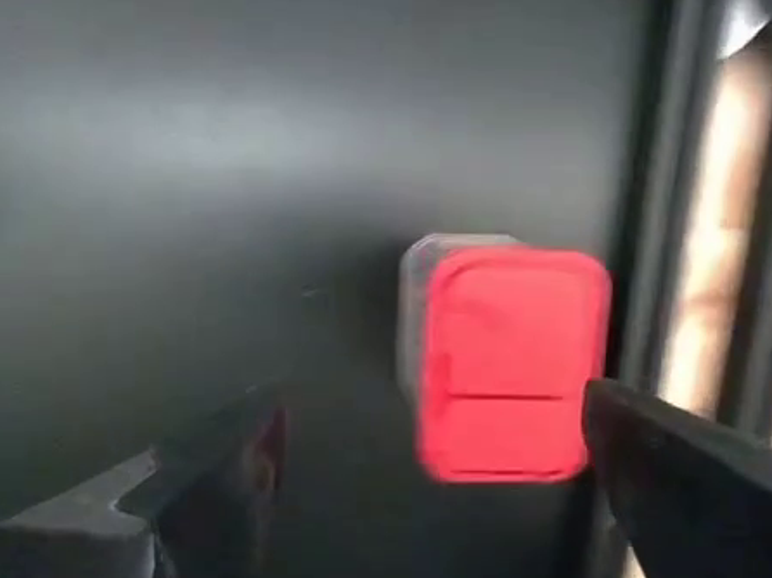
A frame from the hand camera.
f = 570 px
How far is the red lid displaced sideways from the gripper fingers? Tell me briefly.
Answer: 0.013 m to the right, more or less.
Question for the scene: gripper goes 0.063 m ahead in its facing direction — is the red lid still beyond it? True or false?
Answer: false
